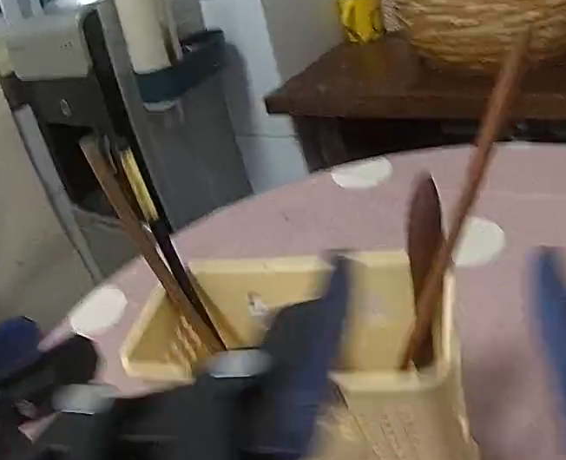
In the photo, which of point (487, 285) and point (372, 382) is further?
point (487, 285)

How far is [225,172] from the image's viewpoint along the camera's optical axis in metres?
1.149

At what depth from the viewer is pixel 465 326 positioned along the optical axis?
0.385 metres

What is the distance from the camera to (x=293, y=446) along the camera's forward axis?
0.082 metres

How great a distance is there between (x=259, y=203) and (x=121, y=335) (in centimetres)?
23.0

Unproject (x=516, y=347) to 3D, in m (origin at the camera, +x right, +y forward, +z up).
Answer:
(0.159, 0.350, -0.089)

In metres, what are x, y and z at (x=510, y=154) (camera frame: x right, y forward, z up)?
(0.252, 0.551, 0.082)

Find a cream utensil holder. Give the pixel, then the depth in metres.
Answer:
(391, 452), 0.217 metres

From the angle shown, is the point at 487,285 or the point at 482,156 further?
the point at 487,285

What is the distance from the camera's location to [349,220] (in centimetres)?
54.7

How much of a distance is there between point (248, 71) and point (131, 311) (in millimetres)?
629

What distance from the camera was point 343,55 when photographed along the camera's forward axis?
1023 mm

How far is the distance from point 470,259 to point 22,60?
933 mm

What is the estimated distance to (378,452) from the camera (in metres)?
0.219

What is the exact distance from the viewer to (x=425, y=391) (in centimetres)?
17.9

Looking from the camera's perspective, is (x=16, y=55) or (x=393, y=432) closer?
(x=393, y=432)

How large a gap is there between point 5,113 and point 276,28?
0.620 meters

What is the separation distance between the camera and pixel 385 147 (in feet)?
3.254
